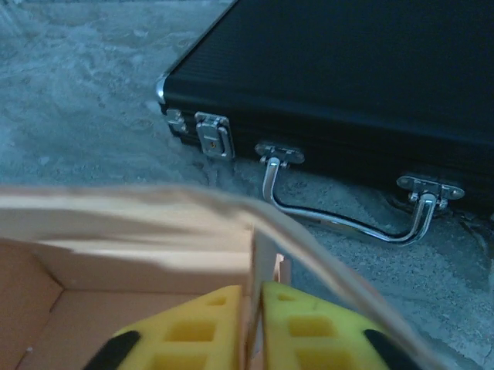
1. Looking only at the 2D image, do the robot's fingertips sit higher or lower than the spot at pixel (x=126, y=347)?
Higher.
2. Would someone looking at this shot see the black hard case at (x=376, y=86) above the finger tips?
Yes.
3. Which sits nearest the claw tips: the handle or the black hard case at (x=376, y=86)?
The handle.
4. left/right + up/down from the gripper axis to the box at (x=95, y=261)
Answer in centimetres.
8.4 centimetres to the left, then 3.5 centimetres down.
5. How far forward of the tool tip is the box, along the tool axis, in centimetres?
6.1 centimetres.
